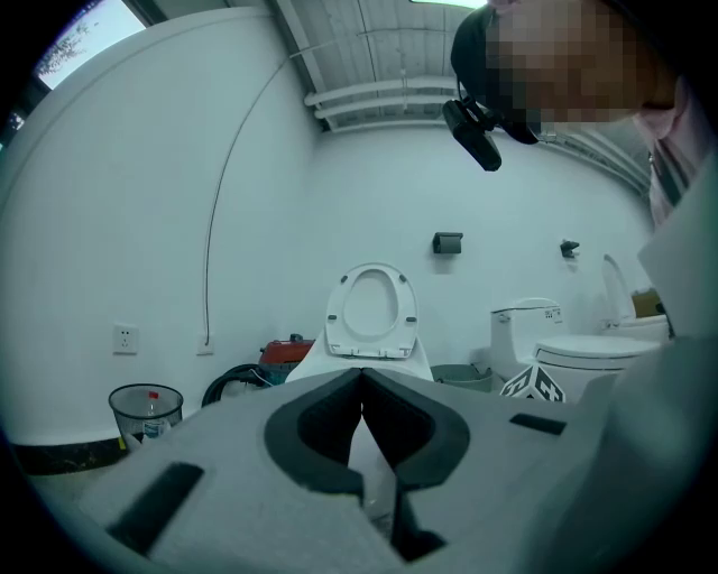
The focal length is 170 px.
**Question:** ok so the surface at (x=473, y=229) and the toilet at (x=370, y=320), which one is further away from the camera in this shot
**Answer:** the surface at (x=473, y=229)

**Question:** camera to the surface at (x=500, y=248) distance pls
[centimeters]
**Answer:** ~97.4 centimeters

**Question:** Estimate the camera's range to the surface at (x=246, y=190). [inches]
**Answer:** ~29.7 inches

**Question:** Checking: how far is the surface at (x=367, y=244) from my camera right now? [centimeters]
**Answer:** ~115.9 centimeters

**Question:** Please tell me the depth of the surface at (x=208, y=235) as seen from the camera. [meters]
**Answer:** ~0.573 meters

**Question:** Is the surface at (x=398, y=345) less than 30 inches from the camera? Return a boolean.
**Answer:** true

